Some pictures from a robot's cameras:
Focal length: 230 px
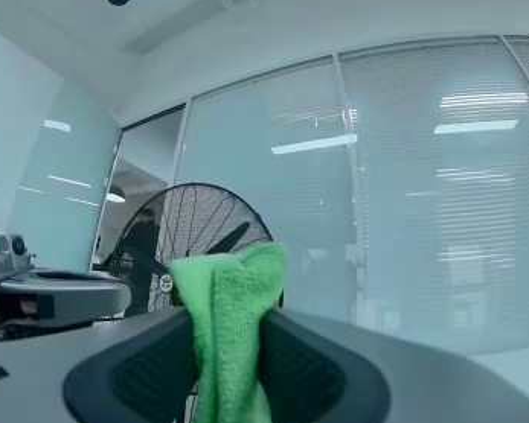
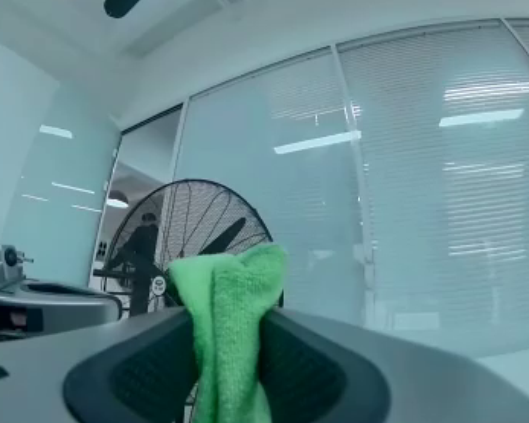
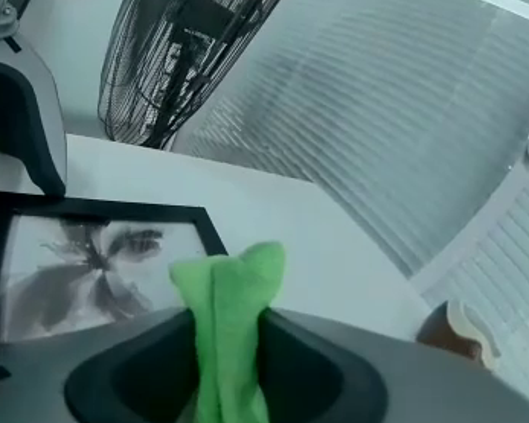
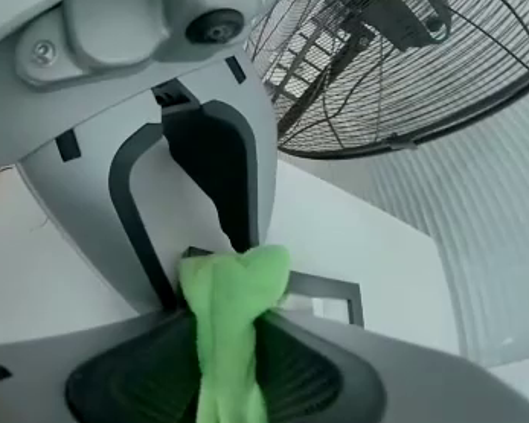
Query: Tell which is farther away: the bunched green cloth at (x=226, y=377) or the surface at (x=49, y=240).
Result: surface at (x=49, y=240)
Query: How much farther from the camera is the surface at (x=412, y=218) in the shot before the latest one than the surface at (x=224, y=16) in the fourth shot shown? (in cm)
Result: 33
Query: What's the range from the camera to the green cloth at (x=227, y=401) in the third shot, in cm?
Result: 8
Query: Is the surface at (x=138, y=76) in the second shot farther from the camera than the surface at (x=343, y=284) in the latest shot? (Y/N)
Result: Y
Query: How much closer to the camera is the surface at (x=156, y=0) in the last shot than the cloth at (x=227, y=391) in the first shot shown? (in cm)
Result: 3
